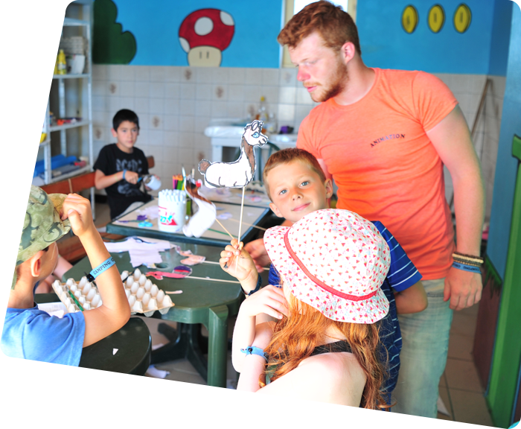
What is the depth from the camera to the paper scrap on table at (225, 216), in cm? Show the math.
Edge pixels: (216, 217), (232, 215)
Physical size across the view ≈ 8.2 cm
Size in the image = √((232 − 216)² + (217 − 215)²) = 16 px
Focal length ≈ 470 px
Depth = focal length × physical size / size in the image = 470 × 8.2 / 16 = 240.9 cm
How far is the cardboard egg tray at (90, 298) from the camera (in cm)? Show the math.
Edge pixels: (52, 288), (169, 295)
Physical size across the view ≈ 37.4 cm
Size in the image = √((169 − 52)² + (295 − 288)²) = 117 px
Depth = focal length × physical size / size in the image = 470 × 37.4 / 117 = 150.2 cm
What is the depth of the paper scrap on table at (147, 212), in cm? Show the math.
Edge pixels: (136, 212), (158, 207)
Physical size across the view ≈ 11.5 cm
Size in the image = √((158 − 136)² + (212 − 207)²) = 23 px
Depth = focal length × physical size / size in the image = 470 × 11.5 / 23 = 235.0 cm
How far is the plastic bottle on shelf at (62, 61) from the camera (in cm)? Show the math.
Edge pixels: (61, 48), (62, 74)
Physical size across the view ≈ 24.1 cm
Size in the image = √((62 − 61)² + (74 − 48)²) = 26 px
Depth = focal length × physical size / size in the image = 470 × 24.1 / 26 = 435.7 cm
